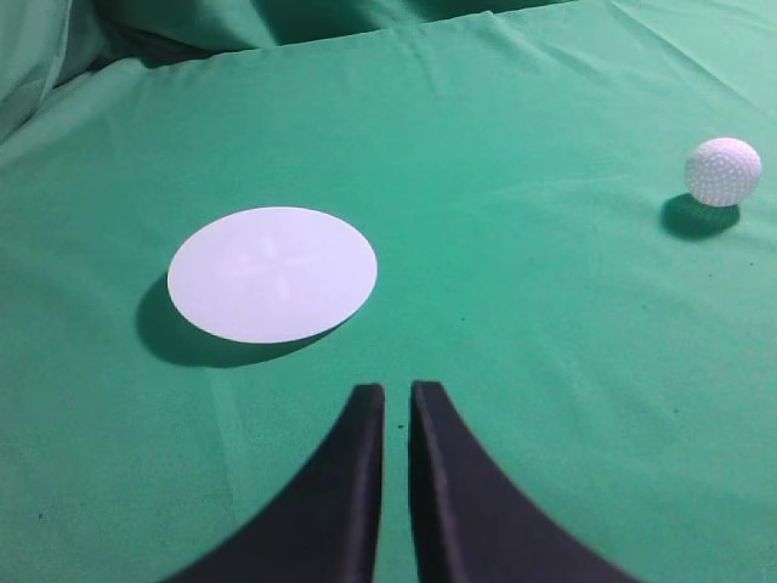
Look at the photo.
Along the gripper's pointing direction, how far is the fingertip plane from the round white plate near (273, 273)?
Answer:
approx. 8.8 inches
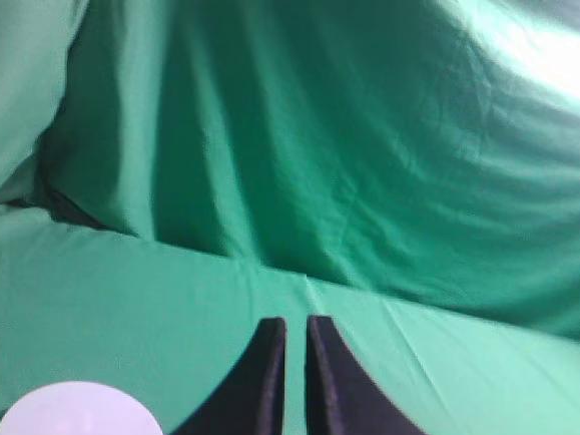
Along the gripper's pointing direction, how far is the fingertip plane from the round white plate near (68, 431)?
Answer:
approx. 7.1 inches
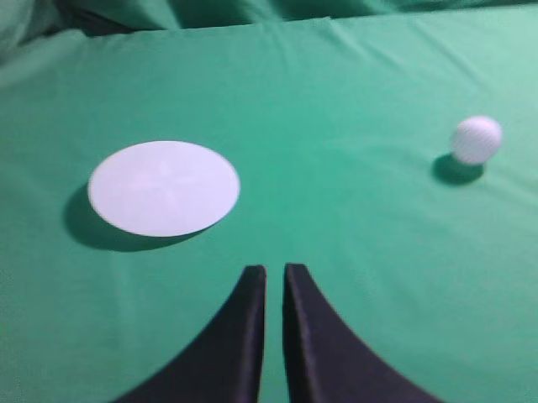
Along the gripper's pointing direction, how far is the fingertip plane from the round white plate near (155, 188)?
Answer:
approx. 8.5 inches
